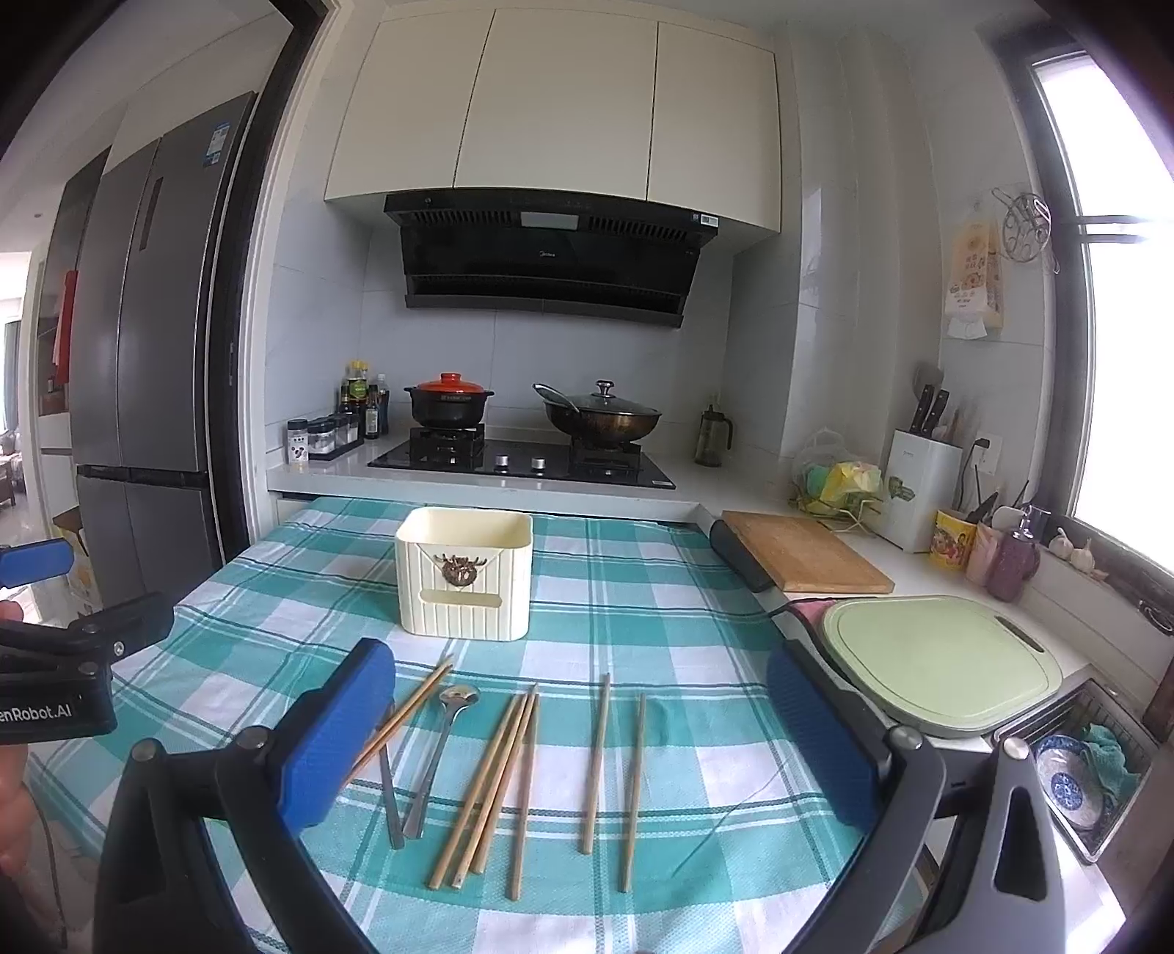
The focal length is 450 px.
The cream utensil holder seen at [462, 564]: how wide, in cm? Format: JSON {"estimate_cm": 15.9}
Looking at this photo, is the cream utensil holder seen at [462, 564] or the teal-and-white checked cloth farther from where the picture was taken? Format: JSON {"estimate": "cream utensil holder"}
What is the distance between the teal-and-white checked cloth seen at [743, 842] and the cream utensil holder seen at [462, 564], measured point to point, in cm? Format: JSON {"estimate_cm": 39.8}
